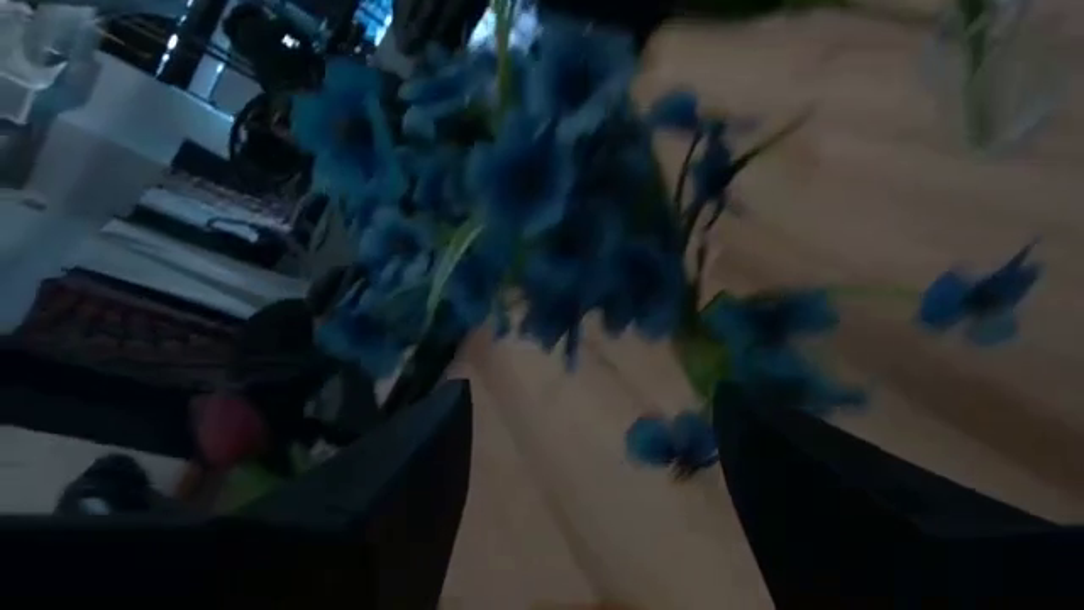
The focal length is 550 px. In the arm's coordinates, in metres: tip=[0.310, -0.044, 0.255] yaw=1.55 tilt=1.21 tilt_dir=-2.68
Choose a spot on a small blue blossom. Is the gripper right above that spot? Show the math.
Small blue blossom: at (520, 168)
Going straight down, the gripper lands at: (1030, 571)
Offset right in the picture: about -0.018 m
Offset up in the picture: about 0.079 m
Picture right, in the arm's axes = (cos(yaw), sin(yaw)) = (cos(1.55), sin(1.55)) = (0.021, 1.000)
Picture up, in the arm's axes = (-sin(yaw), cos(yaw)) = (-1.000, 0.021)
Move = offset right * picture right + offset up * picture up = -0.018 * (0.021, 1.000) + 0.079 * (-1.000, 0.021) = (-0.079, -0.016) m
Target = tip + move = (0.310, -0.044) + (-0.079, -0.016) = (0.231, -0.060) m
Distance to move = sqrt((-0.079)^2 + (-0.016)^2) = 0.081 m
Lined up (within 0.02 m)? 0.081 >= 0.02, so no
